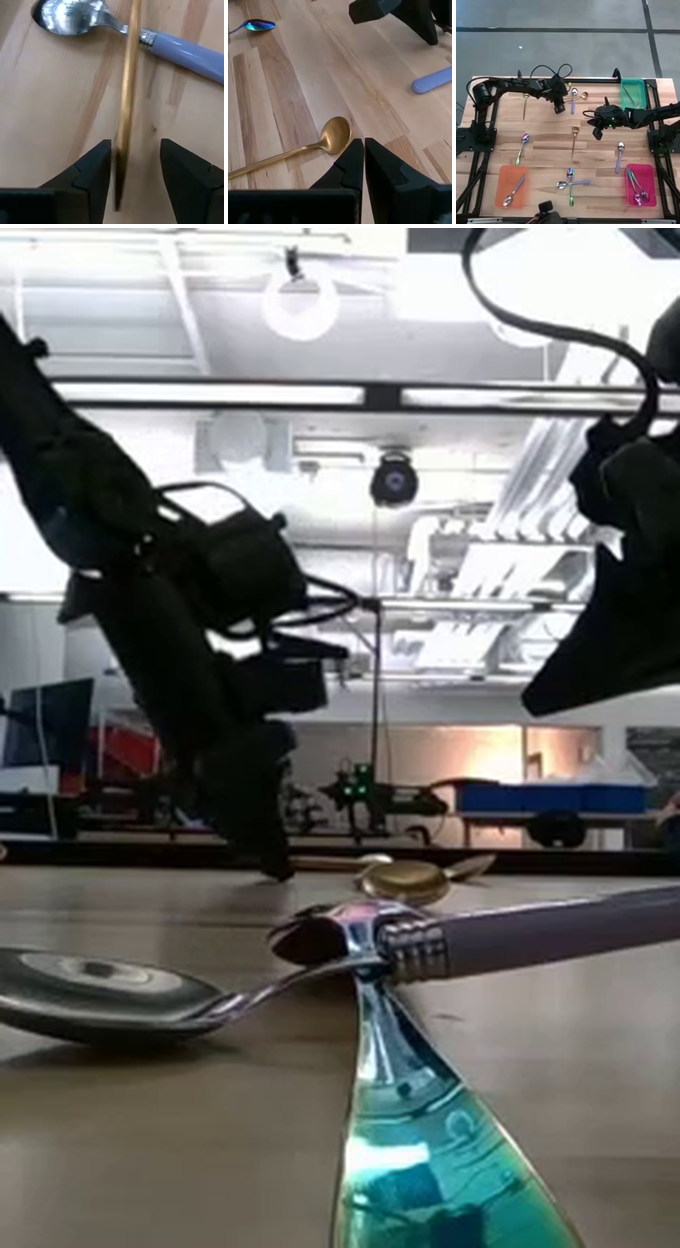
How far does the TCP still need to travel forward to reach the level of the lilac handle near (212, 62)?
Around 0.6 inches forward.
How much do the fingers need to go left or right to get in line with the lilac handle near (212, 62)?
1.6 inches to the right to line up with the lilac handle near (212, 62).
